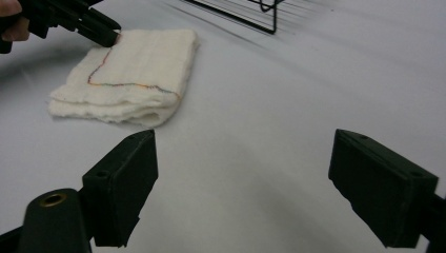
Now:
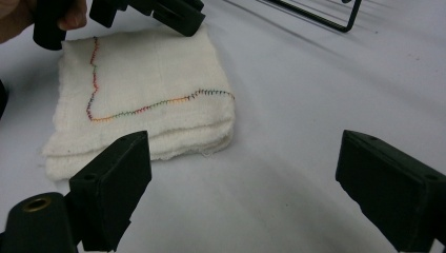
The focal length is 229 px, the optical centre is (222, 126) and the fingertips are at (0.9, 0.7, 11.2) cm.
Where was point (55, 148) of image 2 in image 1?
[58, 94]
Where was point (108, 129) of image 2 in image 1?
[93, 91]
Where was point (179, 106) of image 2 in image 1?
[139, 90]
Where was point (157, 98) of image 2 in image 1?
[130, 80]
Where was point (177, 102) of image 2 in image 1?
[139, 87]
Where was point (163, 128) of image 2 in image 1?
[122, 100]
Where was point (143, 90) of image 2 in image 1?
[126, 72]
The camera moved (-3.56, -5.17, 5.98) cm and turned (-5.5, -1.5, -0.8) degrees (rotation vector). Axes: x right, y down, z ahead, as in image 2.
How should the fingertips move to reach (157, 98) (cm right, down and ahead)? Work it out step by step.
In image 1: (130, 80)
Lens distortion: small
Without the rotation = (130, 80) rotated by (5.5, 1.5, 0.8) degrees = (136, 56)
Disparity in y = 56 - 98 = -42 px
Pixels from centre = 56 - 126 = -70 px
Depth = (focal length × move down - pixels from centre × move ahead) / disparity = (229 × (-5.17) - (-70) × 5.98) / (-42) = (-1183.93 - (-418.6)) / (-42) = -765.33 / (-42) = 18.2 cm
Right of the camera = (x - centre x) × depth / focal length = (157 - 222) × 18.2 / 229 = -5.2 cm
Down from the camera = (y - centre y) × depth / focal length = (98 - 126) × 18.2 / 229 = -2.2 cm
From the fingertips = (right, down, depth) - fingertips = (-5.2, -2.2, 18.2) - (0.9, 0.7, 11.2) = (-6.1, -2.9, 7.0) cm
Between the fingers? no
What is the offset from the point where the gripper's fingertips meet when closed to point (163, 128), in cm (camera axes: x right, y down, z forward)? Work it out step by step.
In image 1: (122, 100)
Lens distortion: small
Without the rotation = (122, 100) rotated by (5.5, 1.5, 0.8) degrees = (128, 76)
Disparity in y = 76 - 128 = -52 px
Pixels from centre = 76 - 126 = -50 px
Depth = (focal length × move down - pixels from centre × move ahead) / disparity = (229 × (-5.17) - (-50) × 5.98) / (-52) = (-1183.93 - (-299)) / (-52) = -884.93 / (-52) = 17.0 cm
Right of the camera = (x - centre x) × depth / focal length = (163 - 222) × 17.0 / 229 = -4.4 cm
Down from the camera = (y - centre y) × depth / focal length = (128 - 126) × 17.0 / 229 = 0.1 cm
From the fingertips = (right, down, depth) - fingertips = (-4.4, 0.1, 17.0) - (0.9, 0.7, 11.2) = (-5.3, -0.6, 5.8) cm
Between the fingers? no
